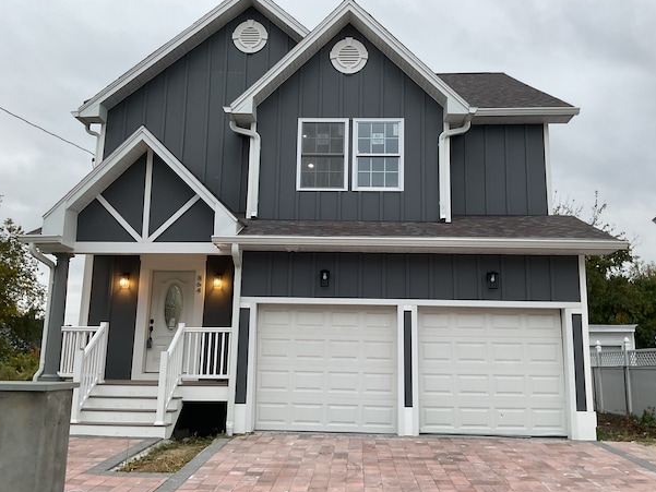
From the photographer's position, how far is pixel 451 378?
8175mm

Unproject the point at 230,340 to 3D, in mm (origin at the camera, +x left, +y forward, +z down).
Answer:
(1495, 8206, 1462)

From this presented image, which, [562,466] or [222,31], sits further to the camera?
[222,31]

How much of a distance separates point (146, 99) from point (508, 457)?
8.60m

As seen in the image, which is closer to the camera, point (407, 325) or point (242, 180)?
point (407, 325)

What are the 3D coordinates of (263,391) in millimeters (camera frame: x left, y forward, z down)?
(999, 8256, 2251)

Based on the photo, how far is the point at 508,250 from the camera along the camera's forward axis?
317 inches

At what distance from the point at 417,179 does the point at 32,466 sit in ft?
22.7

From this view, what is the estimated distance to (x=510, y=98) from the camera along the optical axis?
32.3 ft

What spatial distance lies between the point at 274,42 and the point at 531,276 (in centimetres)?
643

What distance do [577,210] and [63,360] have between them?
80.7ft

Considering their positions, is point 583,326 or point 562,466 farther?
point 583,326

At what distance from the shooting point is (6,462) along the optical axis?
3.45 metres

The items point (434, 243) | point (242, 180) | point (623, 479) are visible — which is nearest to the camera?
point (623, 479)

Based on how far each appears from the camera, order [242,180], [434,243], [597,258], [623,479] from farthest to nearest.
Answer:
[597,258] → [242,180] → [434,243] → [623,479]

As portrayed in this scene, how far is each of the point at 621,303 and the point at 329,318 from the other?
2219 cm

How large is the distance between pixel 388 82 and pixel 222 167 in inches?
131

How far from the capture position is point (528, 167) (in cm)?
951

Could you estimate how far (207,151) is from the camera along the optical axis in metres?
9.90

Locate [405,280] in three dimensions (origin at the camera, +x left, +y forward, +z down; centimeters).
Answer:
(-120, 827, 54)

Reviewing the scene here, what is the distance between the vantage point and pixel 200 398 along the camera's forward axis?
816 cm

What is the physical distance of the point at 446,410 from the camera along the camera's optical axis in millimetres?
8092

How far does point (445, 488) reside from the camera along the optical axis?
207 inches
